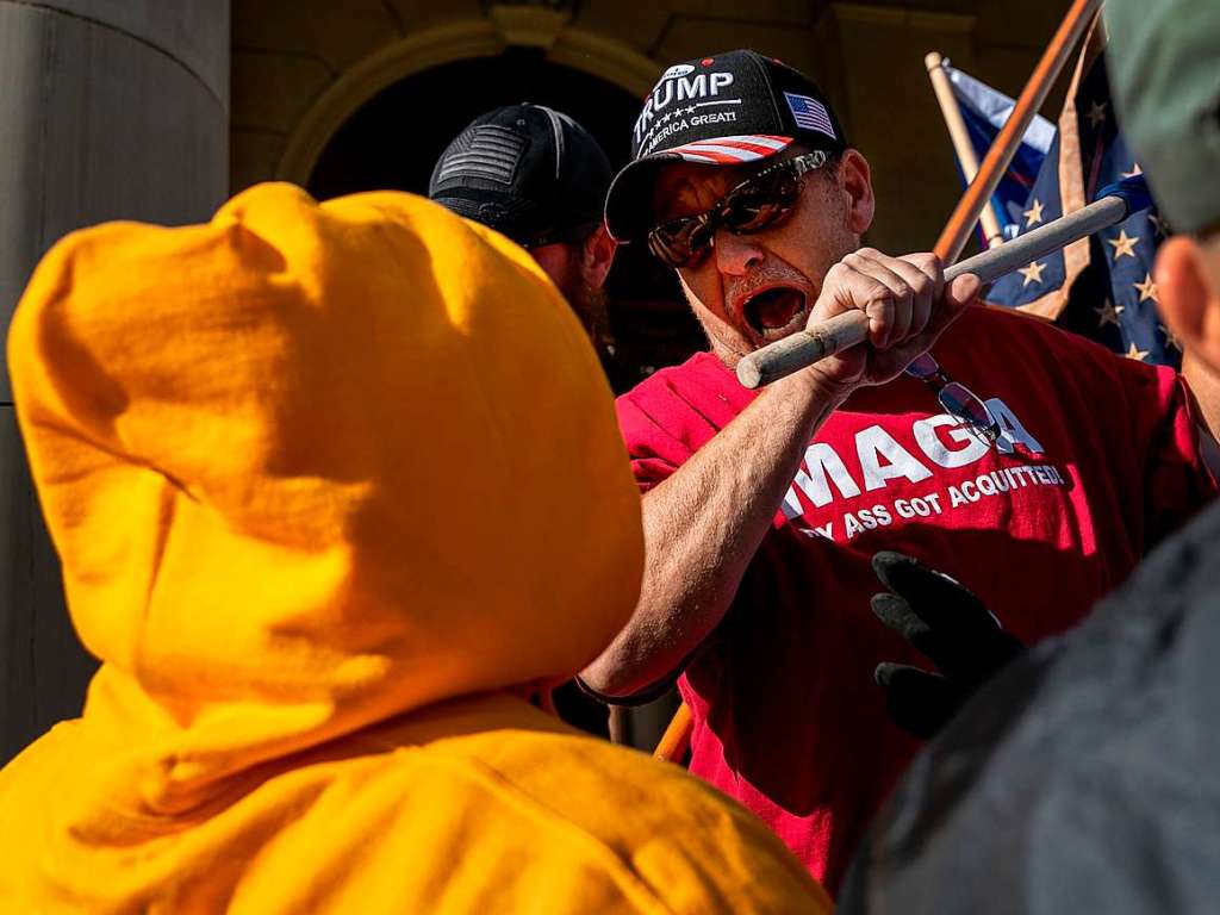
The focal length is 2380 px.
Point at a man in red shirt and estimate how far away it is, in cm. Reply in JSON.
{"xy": [846, 454], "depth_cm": 224.2}
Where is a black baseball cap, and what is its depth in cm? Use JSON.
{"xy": [717, 125], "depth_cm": 241.4}
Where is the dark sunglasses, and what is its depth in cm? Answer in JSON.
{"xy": [735, 211], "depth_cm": 239.9}
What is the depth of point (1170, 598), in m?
1.279
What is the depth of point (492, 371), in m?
1.612
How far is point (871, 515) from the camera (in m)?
2.187
